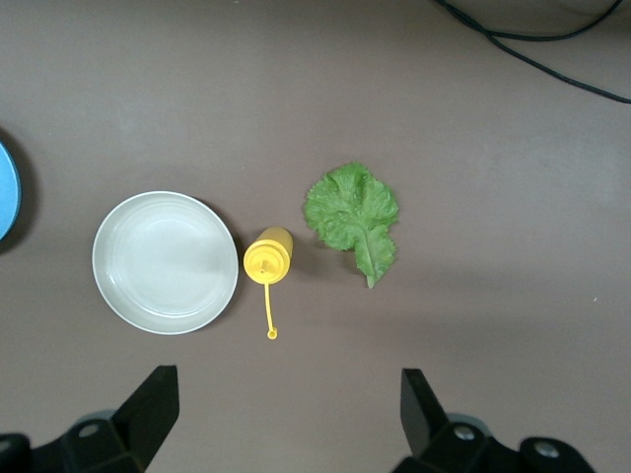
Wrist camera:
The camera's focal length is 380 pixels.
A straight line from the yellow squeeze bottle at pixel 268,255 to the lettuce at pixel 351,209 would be 17.0 cm long.
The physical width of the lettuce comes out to 14.0 cm.
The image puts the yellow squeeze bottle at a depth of 38.2 cm.
